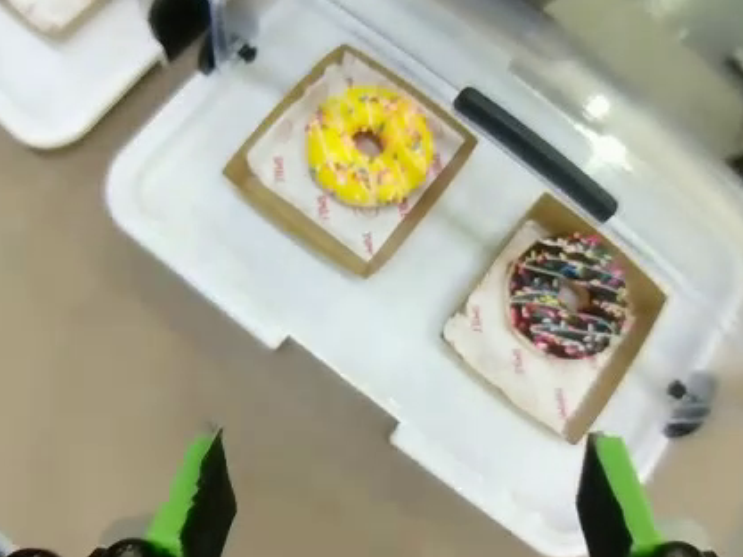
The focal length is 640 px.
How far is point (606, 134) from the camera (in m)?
0.509
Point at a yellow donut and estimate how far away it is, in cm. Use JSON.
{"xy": [366, 118], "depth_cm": 46.5}
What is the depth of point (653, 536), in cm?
10.0
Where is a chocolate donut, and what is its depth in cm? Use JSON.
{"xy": [569, 301], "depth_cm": 46.1}
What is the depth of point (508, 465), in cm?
45.7
